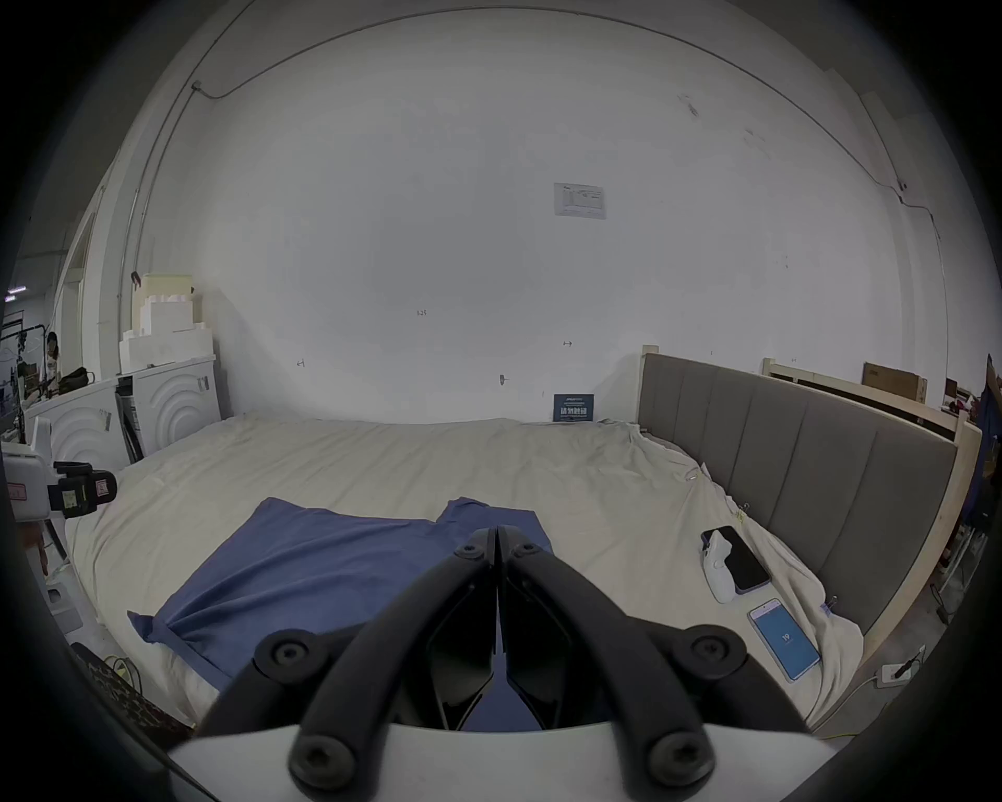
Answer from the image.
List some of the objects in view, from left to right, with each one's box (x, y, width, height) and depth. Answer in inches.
dark blue sign card: [553, 394, 41, 28], 49.3 in
white paper notice: [554, 183, 52, 36], 41.2 in
white handheld device: [702, 530, 34, 74], 13.0 in

